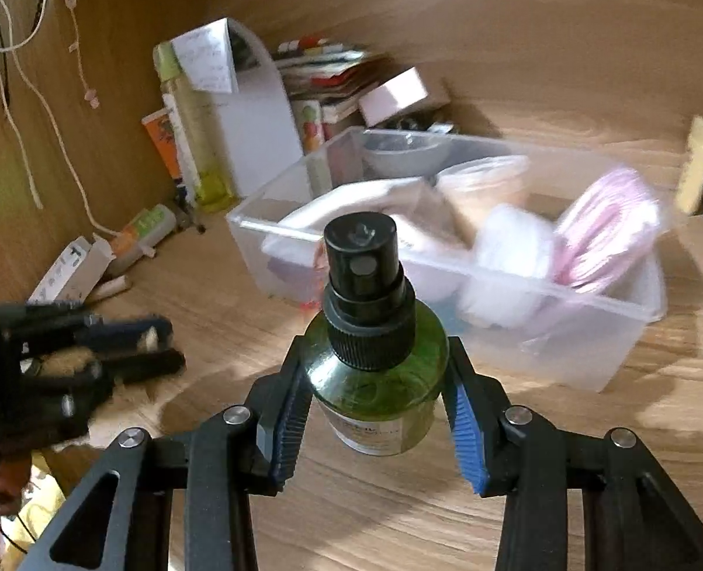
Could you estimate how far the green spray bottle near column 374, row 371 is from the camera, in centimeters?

It's 8.7 centimeters away.

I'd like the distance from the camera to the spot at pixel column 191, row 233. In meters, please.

That's 0.392 meters.

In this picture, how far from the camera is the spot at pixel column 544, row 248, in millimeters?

The camera is 160 millimeters from the spot at pixel column 544, row 248.

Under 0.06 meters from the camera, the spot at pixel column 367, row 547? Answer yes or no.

no

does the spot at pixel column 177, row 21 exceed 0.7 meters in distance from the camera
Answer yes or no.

no

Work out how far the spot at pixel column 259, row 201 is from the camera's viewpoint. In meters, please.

Somewhere near 0.248 meters.

